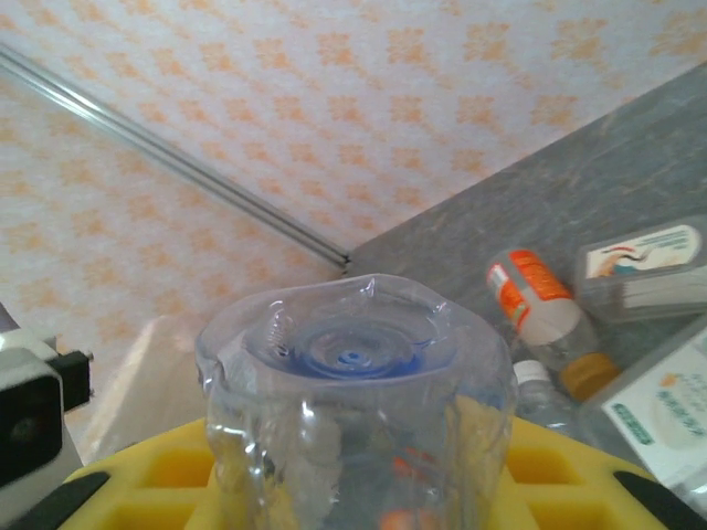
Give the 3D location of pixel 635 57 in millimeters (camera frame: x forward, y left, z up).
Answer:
(449, -292, 214)

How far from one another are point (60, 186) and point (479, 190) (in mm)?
701

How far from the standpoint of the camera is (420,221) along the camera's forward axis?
2.462 feet

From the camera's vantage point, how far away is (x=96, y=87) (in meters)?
0.751

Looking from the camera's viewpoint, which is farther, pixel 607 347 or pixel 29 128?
pixel 29 128

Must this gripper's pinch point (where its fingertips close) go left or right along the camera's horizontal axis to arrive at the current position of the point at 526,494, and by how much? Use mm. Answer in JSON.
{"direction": "right", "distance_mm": 22}

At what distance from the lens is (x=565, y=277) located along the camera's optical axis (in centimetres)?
43.8

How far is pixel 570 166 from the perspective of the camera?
1.679 feet

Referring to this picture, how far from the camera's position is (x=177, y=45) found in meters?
0.621

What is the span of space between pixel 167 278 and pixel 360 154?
0.422 metres

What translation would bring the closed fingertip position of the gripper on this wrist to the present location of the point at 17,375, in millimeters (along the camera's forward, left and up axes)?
(50, 115, -3)

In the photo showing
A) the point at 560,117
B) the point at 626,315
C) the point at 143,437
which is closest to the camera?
the point at 626,315

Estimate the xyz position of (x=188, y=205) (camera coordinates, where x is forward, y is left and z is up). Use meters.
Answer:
(0.851, 0.335, 0.110)

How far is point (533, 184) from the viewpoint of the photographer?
55.0 centimetres

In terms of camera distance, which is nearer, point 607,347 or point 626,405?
point 626,405

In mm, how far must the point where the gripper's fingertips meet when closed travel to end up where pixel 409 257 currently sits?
635

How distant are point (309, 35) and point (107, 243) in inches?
19.81

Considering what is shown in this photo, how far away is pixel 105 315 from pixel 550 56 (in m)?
0.758

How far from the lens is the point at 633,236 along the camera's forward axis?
1.085ft

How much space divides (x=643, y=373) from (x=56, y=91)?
0.936 m

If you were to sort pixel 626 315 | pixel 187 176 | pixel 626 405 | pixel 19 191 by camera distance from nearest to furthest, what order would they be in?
pixel 626 405
pixel 626 315
pixel 19 191
pixel 187 176

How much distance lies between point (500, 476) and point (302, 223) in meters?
0.902

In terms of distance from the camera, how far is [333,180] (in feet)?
2.575

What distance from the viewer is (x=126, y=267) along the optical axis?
76.2cm

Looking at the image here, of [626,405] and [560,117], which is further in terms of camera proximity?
[560,117]

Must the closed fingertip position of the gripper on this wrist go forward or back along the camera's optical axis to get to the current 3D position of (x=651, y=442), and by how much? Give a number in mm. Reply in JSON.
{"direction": "forward", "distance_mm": 166}

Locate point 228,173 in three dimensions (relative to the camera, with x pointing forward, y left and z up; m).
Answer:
(0.863, 0.260, 0.175)
